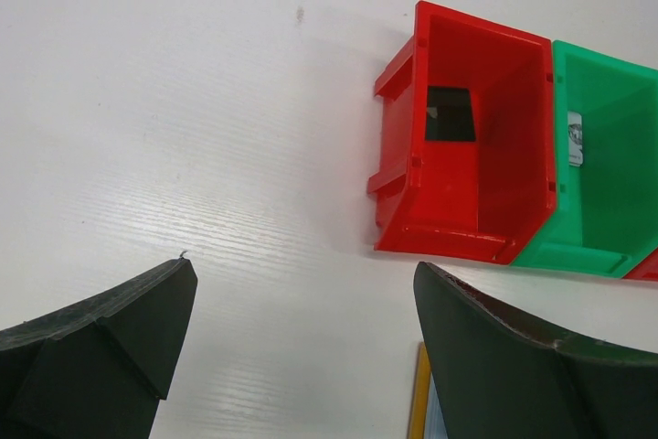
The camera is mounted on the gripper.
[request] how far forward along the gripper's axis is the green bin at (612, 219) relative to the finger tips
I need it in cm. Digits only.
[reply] 15.1
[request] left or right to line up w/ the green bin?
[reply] right
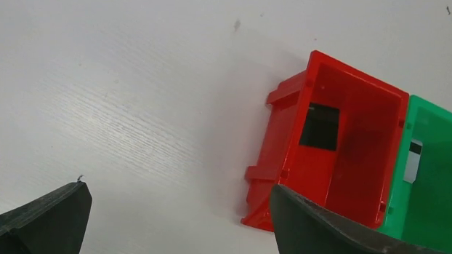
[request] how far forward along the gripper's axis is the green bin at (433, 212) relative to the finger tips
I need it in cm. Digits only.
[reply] 10.2
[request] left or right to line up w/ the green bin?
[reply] right
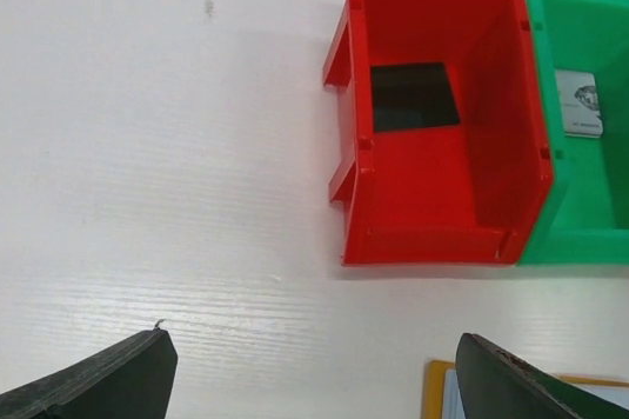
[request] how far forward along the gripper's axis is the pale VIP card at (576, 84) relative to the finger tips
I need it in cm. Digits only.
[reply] 30.2
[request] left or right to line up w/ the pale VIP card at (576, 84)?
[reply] right
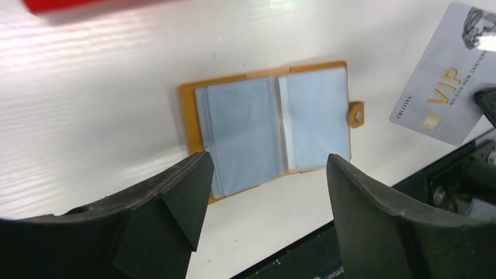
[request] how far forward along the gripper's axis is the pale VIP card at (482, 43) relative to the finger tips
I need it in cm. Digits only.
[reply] 6.8
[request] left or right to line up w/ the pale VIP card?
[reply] right
